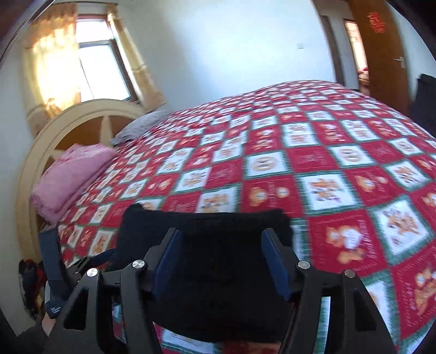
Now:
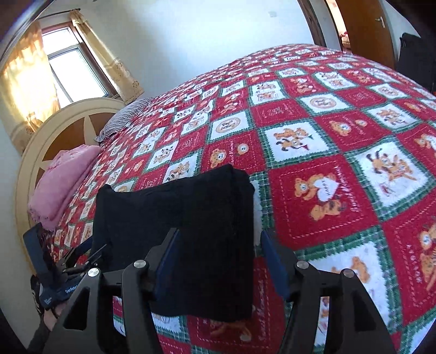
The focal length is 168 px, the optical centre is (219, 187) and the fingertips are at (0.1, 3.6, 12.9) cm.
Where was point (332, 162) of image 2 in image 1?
[358, 216]
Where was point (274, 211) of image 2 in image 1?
[311, 254]
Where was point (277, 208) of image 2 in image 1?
[313, 252]
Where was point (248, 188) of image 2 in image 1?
[291, 233]
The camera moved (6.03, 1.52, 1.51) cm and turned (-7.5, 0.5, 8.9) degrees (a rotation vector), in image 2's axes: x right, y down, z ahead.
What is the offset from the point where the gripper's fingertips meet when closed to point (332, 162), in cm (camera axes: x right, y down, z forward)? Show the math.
In image 1: (358, 216)
Lens distortion: too large to triangulate
Depth by eye ≈ 15.3 cm
Right of the camera ≈ 12.4 cm
Down from the camera ≈ -2.7 cm
From the fingertips = (right, down, depth) - fingertips = (12.4, -2.7, 15.3) - (0.1, 3.6, 12.9) = (12.3, -6.3, 2.4) cm
If I closed now, would that point be between the fingertips? no
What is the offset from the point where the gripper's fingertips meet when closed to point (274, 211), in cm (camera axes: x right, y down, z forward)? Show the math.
In image 1: (311, 254)
Lens distortion: too large to triangulate
Depth by eye ≈ 15.3 cm
Right of the camera ≈ 5.3 cm
Down from the camera ≈ 2.3 cm
From the fingertips = (right, down, depth) - fingertips = (5.3, 2.3, 15.3) - (0.1, 3.6, 12.9) = (5.2, -1.3, 2.4) cm
If I closed now, would that point be between the fingertips? no
